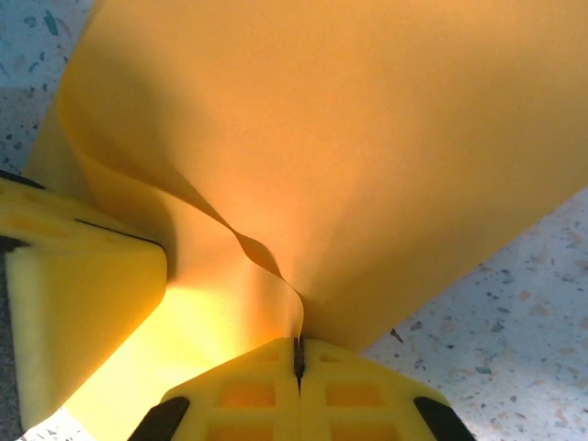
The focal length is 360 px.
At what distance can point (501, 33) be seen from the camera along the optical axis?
62 millimetres

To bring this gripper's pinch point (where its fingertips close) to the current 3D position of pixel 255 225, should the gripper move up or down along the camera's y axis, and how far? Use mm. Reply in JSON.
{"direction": "up", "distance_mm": 34}

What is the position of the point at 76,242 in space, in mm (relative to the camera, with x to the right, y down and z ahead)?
(-41, 3, 67)

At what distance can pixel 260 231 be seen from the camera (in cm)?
8.6

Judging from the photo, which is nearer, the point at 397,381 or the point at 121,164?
the point at 397,381

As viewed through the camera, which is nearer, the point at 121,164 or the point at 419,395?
the point at 419,395

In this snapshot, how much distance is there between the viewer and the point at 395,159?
0.239 ft

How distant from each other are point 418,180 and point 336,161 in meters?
0.017

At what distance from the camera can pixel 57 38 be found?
8.4 cm

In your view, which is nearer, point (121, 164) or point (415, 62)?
point (415, 62)

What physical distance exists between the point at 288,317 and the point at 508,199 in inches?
2.18

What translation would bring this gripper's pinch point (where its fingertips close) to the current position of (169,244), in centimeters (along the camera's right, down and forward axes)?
(-3.4, -2.9, 0.0)

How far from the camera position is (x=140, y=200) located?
3.59 inches

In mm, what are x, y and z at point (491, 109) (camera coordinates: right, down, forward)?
(36, -21, 66)

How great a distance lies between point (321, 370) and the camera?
0.236ft

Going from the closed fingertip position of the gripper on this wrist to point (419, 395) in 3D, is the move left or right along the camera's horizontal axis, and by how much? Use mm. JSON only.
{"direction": "right", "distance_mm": 20}

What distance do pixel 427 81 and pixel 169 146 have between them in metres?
0.058

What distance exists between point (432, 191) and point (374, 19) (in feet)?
0.114

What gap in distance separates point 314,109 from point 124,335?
65 mm

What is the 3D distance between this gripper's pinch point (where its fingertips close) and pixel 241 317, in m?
0.019

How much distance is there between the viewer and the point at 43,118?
0.303 feet

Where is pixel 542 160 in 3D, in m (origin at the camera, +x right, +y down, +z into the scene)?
(0.046, -0.012, 0.066)

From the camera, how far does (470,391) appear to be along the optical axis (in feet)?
0.278

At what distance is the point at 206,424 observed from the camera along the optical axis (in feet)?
0.184

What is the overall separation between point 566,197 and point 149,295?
0.302 feet
